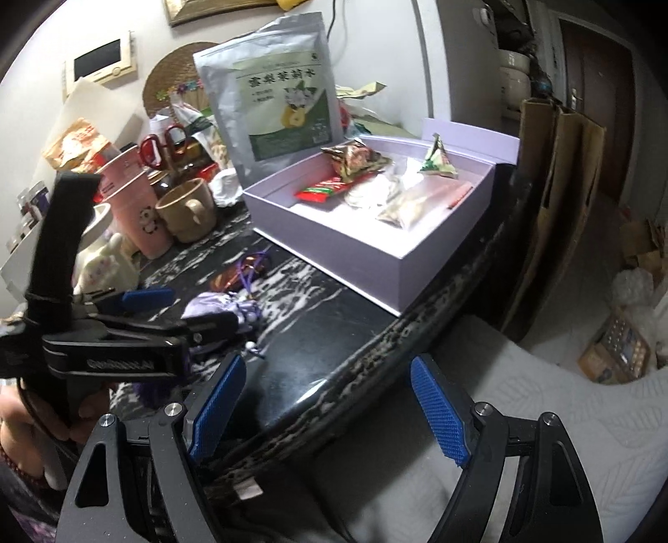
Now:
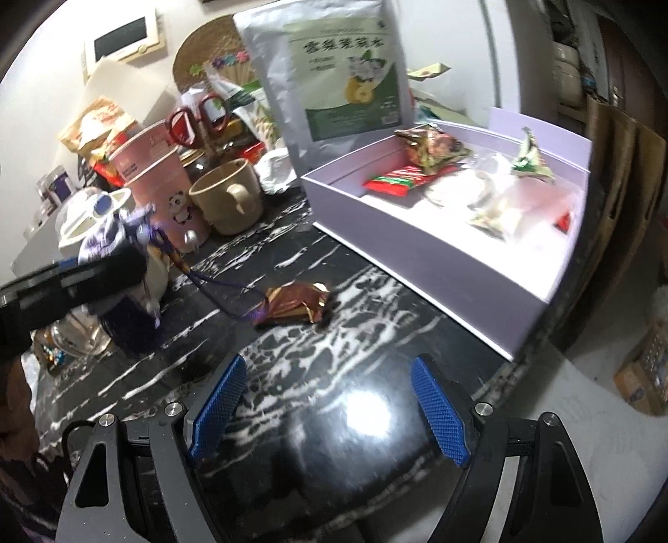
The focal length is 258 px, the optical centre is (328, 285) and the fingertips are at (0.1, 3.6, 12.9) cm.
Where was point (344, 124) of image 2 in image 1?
[281, 145]
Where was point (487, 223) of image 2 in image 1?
[389, 216]
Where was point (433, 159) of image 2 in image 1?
[350, 169]
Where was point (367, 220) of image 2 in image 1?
[293, 224]
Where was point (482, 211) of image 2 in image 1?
[386, 207]
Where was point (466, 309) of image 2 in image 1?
[363, 282]
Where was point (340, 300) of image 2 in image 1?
[268, 283]
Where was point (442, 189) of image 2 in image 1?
[358, 193]
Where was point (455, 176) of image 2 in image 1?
[370, 182]
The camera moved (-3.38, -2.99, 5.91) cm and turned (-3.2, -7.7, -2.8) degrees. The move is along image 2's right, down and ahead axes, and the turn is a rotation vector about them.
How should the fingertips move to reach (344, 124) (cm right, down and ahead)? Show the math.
In image 1: (281, 145)
Lens distortion: too large to triangulate
Depth by eye ≈ 26.8 cm
Right of the camera ≈ 1.9 cm
Down from the camera ≈ -19.5 cm
Offset = (right, down, depth) − fingertips = (1.9, -19.5, 26.8) − (0.1, 3.6, 12.9) = (1.8, -23.1, 13.9) cm
Would the fingertips close on that exact spot? no
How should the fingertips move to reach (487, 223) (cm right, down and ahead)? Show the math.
In image 1: (389, 216)
Lens distortion: too large to triangulate
Depth by eye ≈ 19.0 cm
Right of the camera ≈ 13.8 cm
Down from the camera ≈ -5.4 cm
Offset = (right, down, depth) − fingertips = (13.8, -5.4, 19.0) − (0.1, 3.6, 12.9) = (13.7, -9.0, 6.1) cm
Would the fingertips close on that exact spot? no
